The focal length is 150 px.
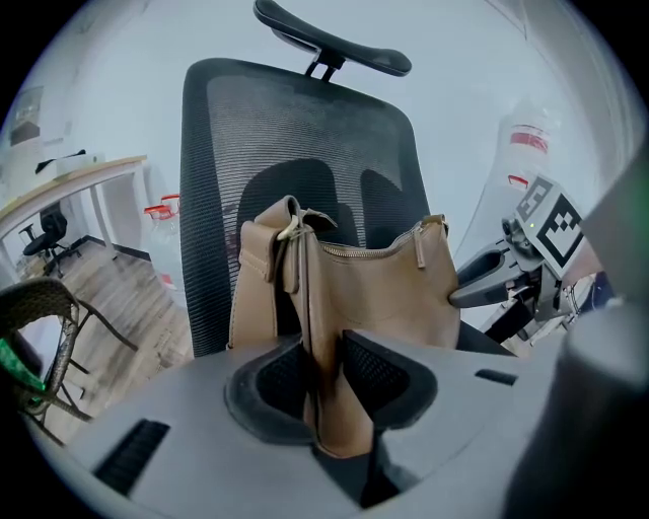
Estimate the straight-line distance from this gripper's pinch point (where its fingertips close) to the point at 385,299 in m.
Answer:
0.071

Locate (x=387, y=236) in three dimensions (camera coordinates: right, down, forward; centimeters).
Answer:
(10.4, -3.5, 24.5)

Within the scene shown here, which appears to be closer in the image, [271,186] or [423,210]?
[271,186]

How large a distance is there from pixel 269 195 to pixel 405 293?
192 mm

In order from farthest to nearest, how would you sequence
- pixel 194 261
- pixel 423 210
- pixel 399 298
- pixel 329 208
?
1. pixel 423 210
2. pixel 329 208
3. pixel 399 298
4. pixel 194 261

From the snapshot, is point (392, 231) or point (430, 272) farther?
point (392, 231)

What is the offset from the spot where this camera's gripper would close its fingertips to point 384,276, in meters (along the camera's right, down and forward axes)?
(0.055, -0.033, 0.046)

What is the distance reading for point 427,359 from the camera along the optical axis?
2.34 inches

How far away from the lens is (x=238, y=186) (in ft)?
0.480

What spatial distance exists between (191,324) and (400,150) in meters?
0.481

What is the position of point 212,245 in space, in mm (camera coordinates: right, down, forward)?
(-111, -11, 129)

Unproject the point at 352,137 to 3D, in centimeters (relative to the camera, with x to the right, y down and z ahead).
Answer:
(4.8, -22.0, 23.5)

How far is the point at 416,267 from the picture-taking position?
173 millimetres

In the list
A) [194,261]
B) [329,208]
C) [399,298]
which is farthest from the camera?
[329,208]

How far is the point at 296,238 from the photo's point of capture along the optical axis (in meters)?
0.098

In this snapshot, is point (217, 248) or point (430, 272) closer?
point (217, 248)

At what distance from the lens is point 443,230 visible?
0.598 ft

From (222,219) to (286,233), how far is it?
91 millimetres

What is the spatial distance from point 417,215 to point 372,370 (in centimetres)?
30.7

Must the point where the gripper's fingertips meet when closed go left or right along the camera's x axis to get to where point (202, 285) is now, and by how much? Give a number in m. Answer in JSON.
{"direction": "left", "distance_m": 0.124}

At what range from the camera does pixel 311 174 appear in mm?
188

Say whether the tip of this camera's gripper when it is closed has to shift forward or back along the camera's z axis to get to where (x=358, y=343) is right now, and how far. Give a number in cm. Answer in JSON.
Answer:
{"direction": "back", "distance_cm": 2.2}

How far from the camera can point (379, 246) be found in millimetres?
235

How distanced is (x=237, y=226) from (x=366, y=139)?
0.936ft

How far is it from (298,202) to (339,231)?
0.065 metres

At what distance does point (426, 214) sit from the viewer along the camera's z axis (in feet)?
0.977

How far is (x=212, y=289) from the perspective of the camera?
0.411ft
